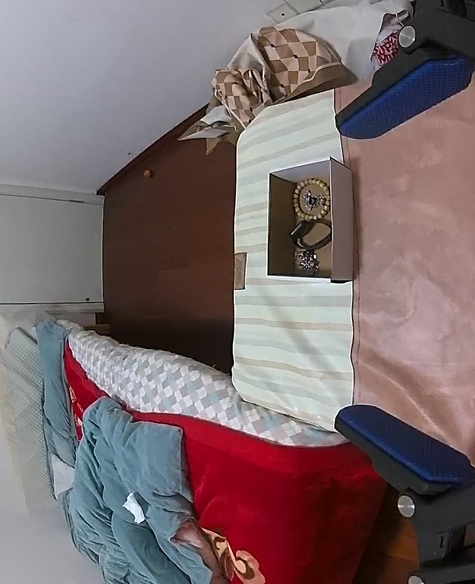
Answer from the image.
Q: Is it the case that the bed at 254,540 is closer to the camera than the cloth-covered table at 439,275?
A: No.
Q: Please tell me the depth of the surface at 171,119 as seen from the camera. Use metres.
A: About 1.43 m.
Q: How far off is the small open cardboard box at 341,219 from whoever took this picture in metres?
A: I'd say 0.44 m.
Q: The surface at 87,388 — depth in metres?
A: That's 1.26 m.
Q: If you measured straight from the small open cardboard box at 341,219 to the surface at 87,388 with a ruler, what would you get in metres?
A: Estimated: 1.26 m.
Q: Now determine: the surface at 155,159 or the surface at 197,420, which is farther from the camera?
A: My answer is the surface at 155,159.
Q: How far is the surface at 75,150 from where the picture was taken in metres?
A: Roughly 1.60 m from the viewpoint.
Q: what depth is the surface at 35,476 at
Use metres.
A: It's roughly 1.75 m from the lens.
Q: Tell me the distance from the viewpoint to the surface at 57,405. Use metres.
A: I'd say 1.63 m.
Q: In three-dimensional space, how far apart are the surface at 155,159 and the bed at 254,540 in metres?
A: 1.91 m
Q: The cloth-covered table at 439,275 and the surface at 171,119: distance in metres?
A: 1.47 m
